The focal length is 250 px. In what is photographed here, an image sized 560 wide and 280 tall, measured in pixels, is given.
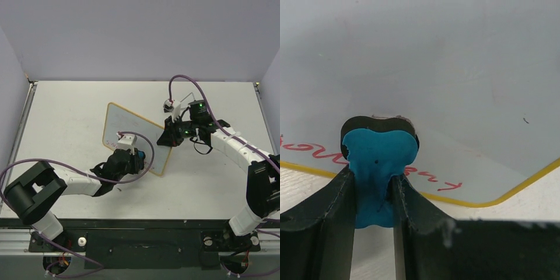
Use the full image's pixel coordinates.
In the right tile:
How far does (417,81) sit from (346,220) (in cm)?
6.7

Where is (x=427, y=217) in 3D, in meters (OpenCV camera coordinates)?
(0.002, 0.025, 0.083)

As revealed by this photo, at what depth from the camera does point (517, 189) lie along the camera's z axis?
0.189 metres

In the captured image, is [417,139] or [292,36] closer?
[292,36]

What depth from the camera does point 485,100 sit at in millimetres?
123

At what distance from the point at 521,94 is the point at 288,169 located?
5.90 inches

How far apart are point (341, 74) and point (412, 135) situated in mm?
43

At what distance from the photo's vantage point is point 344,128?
119mm

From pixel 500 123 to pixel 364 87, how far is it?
2.78 inches

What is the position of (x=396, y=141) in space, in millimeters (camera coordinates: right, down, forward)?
(-12, 1, 121)

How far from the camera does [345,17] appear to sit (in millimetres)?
89

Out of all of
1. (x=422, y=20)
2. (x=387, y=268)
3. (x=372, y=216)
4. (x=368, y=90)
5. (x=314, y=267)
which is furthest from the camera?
(x=387, y=268)

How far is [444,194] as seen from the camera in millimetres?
194

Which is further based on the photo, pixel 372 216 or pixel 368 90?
pixel 372 216

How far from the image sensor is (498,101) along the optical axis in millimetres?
124

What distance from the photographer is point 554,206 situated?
10.01 inches

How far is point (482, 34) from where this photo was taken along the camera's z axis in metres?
0.099
